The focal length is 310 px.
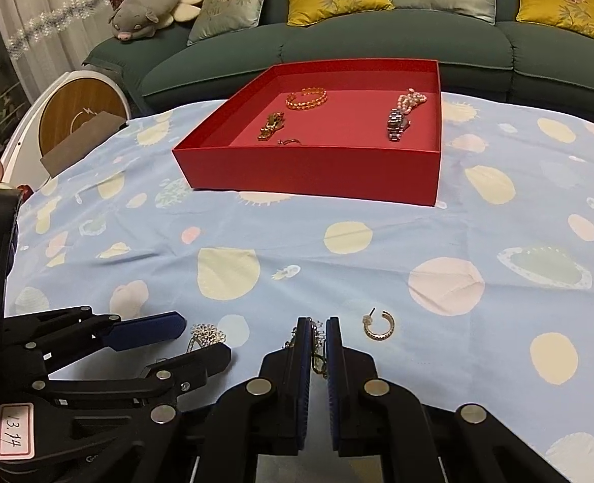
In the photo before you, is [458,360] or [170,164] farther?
[170,164]

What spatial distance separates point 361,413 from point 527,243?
0.185 metres

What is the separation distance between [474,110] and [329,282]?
28.2cm

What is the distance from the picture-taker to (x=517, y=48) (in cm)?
57.6

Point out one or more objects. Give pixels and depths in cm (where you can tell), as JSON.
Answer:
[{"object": "small ring", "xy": [290, 140]}, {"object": "green sofa", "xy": [420, 41], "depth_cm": 68.4}, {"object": "pink bead bracelet", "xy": [411, 99]}]

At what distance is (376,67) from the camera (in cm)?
36.0

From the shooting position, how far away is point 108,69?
1073mm

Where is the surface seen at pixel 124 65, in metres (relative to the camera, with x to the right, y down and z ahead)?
(-0.783, -0.779, 1.074)

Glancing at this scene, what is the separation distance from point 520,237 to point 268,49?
975 mm

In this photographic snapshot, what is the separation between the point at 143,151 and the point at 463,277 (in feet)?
1.502

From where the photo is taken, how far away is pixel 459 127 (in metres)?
0.284

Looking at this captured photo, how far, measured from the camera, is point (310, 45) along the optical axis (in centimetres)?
81.9

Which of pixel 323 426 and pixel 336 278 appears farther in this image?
pixel 336 278

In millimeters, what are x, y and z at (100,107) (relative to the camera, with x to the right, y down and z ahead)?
(-827, -553, 1029)

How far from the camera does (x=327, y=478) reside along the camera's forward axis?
0.385 ft

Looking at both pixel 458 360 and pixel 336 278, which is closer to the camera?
pixel 458 360

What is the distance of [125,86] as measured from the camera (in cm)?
113.1

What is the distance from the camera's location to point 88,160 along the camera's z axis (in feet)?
1.561
